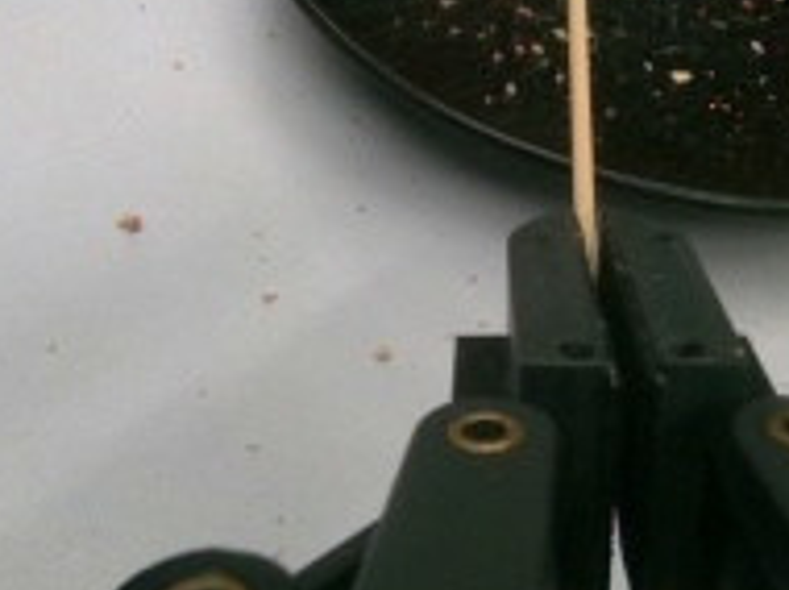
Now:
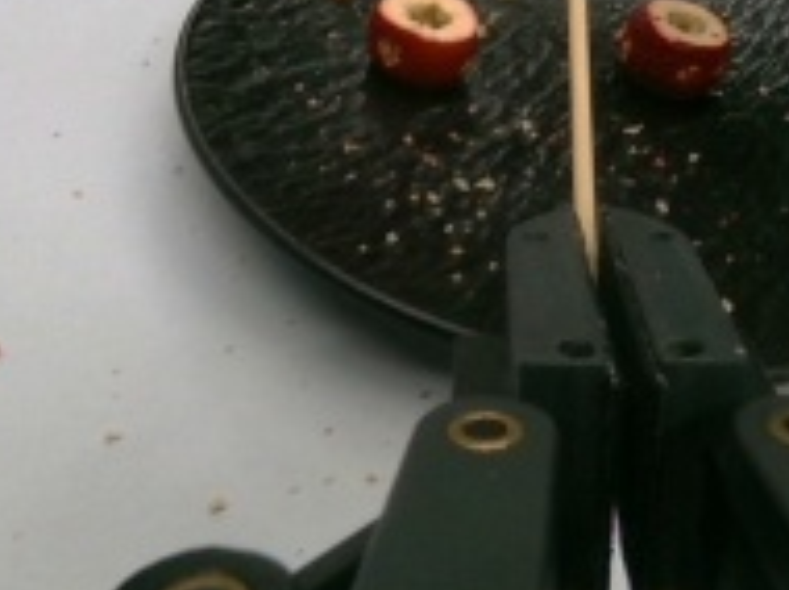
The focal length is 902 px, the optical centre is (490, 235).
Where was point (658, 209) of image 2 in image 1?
[753, 51]
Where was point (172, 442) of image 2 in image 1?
[326, 299]
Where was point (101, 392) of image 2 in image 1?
[248, 256]
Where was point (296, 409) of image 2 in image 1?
[437, 261]
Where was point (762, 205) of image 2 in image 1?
out of view
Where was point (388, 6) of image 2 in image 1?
out of view
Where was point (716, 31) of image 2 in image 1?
out of view
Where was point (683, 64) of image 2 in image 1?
out of view
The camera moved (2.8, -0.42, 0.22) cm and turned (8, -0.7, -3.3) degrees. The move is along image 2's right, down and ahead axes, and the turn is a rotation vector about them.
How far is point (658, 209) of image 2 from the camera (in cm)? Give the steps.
Same point in image 1: (753, 51)
Lens distortion: small
With the camera's turn undone = (753, 51) rotated by (-8, 0.7, 3.3) degrees = (767, 194)
Shift in x = 767 − 658 = 109 px
Pixels from centre = 767 − 490 = 277 px
Depth = (focal length × move right − pixels from centre × move ahead) ÷ shift = (902 × 2.8 − 277 × 0.22) ÷ 109 = (2525.6 − 60.94) ÷ 109 = 2464.66 ÷ 109 = 22.6 cm
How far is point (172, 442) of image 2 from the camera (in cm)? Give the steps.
Same point in image 1: (326, 299)
Lens distortion: small
With the camera's turn undone = (326, 299) rotated by (-8, 0.7, 3.3) degrees = (327, 418)
Shift in x = 327 − 172 = 155 px
Pixels from centre = 327 − 490 = -163 px
Depth = (focal length × move right − pixels from centre × move ahead) ÷ shift = (902 × 2.8 − (-163) × 0.22) ÷ 155 = (2525.6 − (-35.86)) ÷ 155 = 2561.46 ÷ 155 = 16.5 cm
